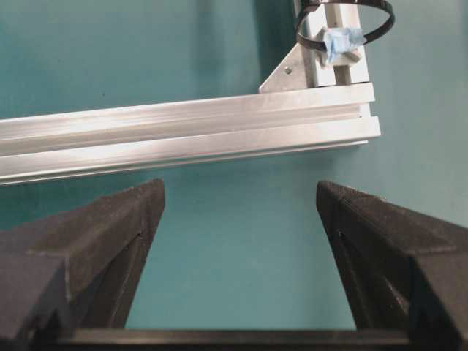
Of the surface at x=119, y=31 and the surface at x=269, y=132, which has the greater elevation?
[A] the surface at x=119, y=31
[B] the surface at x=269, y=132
[B]
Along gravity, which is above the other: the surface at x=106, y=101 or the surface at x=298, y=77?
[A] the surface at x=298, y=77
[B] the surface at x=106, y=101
[A]
